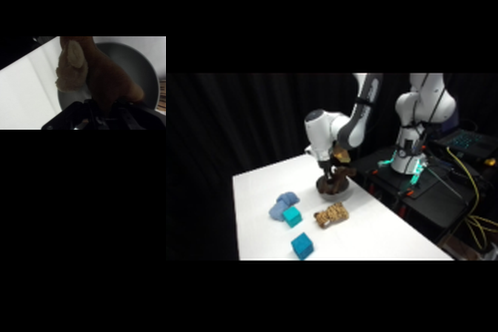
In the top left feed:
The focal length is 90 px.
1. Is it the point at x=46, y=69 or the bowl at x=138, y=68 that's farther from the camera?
the point at x=46, y=69
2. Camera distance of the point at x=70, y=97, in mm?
194 millimeters
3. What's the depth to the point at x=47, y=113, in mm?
250 millimeters
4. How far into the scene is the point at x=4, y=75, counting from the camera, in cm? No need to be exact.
25 centimeters
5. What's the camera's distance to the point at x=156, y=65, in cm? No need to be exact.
19 centimeters
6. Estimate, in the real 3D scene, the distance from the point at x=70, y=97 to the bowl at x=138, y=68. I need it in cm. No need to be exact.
15 centimeters
